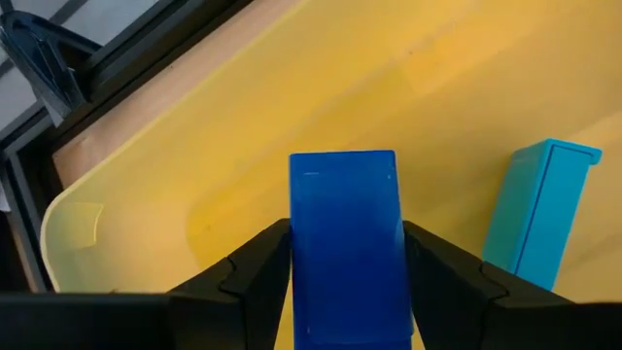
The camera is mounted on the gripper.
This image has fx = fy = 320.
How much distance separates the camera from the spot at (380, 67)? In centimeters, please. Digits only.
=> 15.5
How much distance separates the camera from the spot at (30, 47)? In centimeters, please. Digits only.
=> 17.9
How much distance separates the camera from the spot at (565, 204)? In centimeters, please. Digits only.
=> 10.1
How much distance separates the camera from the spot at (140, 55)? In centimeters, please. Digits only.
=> 17.6
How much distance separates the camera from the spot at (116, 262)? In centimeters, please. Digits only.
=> 14.8
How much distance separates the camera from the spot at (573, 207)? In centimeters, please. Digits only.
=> 10.0
